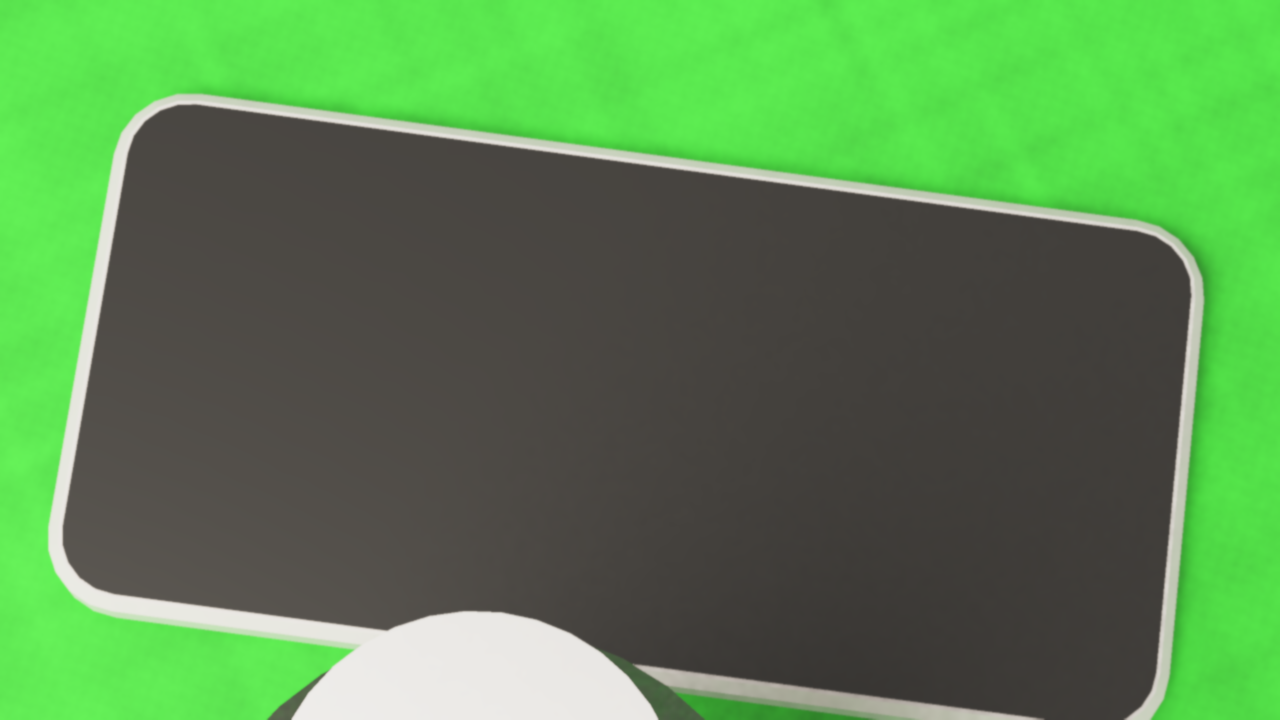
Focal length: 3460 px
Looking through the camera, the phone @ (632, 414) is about 484 millimeters away.
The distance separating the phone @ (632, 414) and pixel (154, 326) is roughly 68 millimeters.
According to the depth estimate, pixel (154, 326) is 484 millimeters from the camera.
